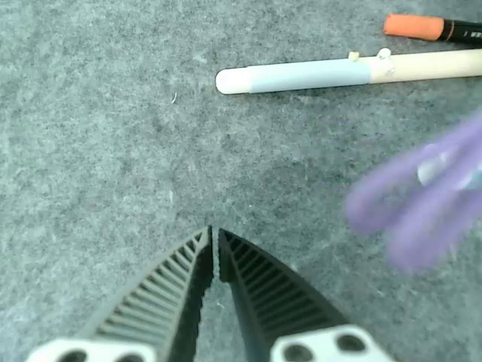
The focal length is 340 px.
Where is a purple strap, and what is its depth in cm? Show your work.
Position in the image: (428, 196)
Opposite edges: (407, 152), (457, 241)
Span in the image = sqrt((457 - 407)**2 + (241 - 152)**2) = 102 px
Actual span ~ 4.5 cm
Distance = focal length * actual span / span in the image = 340 * 4.5 / 102 = 15.0 cm
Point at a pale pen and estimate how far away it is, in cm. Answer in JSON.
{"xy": [338, 72], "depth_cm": 15.8}
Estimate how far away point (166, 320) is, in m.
0.08
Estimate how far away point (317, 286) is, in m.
0.14
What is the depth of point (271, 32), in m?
0.17
